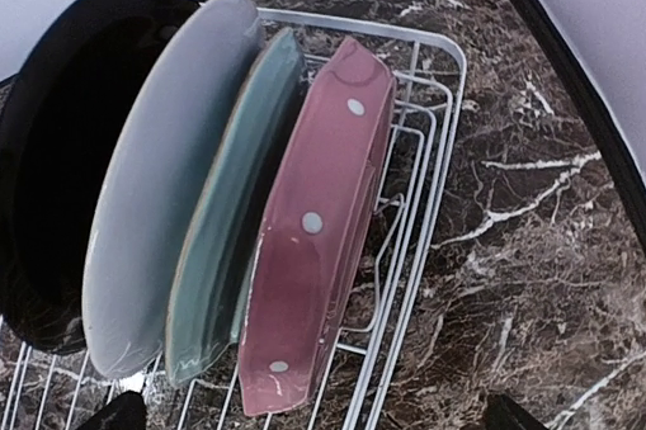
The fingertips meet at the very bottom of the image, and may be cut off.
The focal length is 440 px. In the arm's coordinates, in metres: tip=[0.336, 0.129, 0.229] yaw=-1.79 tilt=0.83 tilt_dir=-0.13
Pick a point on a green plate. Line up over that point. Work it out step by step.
Green plate: pixel (217, 221)
Where the gripper would land: (346, 386)
Error right in the image ≈ -0.035 m
Error up in the image ≈ 0.061 m
Image right, in the arm's axes = (cos(yaw), sin(yaw)) = (cos(-1.79), sin(-1.79)) = (-0.217, -0.976)
Image up, in the arm's axes = (-sin(yaw), cos(yaw)) = (0.976, -0.217)
Move = error right · image right + error up · image up = -0.035 · (-0.217, -0.976) + 0.061 · (0.976, -0.217) = (0.067, 0.021) m
Target = tip + move = (0.336, 0.129) + (0.067, 0.021) = (0.403, 0.150) m
Length of the move = √(0.067² + 0.021²) = 0.070 m
Already lined up (within 0.02 m)? 0.070 ≥ 0.02, so no
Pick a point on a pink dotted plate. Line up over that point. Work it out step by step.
Pink dotted plate: pixel (315, 215)
Where the gripper would land: (346, 386)
Error right in the image ≈ -0.002 m
Error up in the image ≈ 0.061 m
Image right, in the arm's axes = (cos(yaw), sin(yaw)) = (cos(-1.79), sin(-1.79)) = (-0.217, -0.976)
Image up, in the arm's axes = (-sin(yaw), cos(yaw)) = (0.976, -0.217)
Move = error right · image right + error up · image up = -0.002 · (-0.217, -0.976) + 0.061 · (0.976, -0.217) = (0.060, -0.011) m
Target = tip + move = (0.336, 0.129) + (0.060, -0.011) = (0.396, 0.118) m
Length of the move = √(0.060² + (-0.011)²) = 0.061 m
Already lined up (within 0.02 m)? 0.061 ≥ 0.02, so no
